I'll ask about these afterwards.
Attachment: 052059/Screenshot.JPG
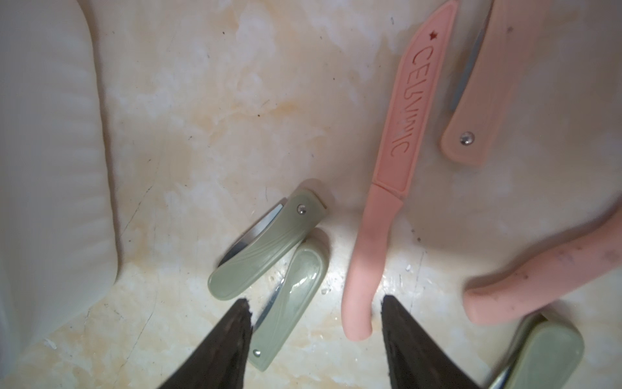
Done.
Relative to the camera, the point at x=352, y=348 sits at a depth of six inches.
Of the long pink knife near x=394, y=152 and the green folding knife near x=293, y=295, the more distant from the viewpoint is the green folding knife.
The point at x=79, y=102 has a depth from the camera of five inches.
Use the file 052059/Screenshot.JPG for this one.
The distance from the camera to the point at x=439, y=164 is four inches.
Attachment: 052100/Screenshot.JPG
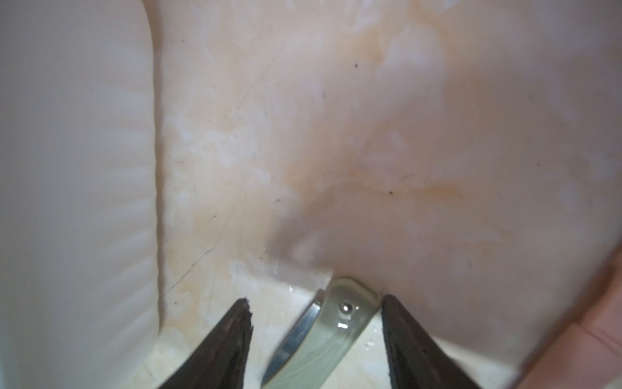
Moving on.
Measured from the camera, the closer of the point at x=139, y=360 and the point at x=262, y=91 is the point at x=262, y=91.
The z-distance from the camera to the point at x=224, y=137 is four inches.
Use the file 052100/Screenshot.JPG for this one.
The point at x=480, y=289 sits three inches from the camera.
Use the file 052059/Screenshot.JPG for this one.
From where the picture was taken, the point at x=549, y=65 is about four inches away.
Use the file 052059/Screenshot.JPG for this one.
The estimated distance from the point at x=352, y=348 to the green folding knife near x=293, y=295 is two inches.
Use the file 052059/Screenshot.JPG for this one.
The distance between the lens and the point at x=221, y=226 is six inches.
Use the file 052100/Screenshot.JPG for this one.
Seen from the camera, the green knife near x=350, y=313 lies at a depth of four inches.
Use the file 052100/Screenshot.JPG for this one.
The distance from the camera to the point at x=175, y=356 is six inches.
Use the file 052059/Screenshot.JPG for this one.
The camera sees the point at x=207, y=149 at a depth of six inches.
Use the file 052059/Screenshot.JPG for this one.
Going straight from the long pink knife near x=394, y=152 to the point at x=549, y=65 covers three inches.
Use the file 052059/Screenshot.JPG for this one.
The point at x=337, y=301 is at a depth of five inches.
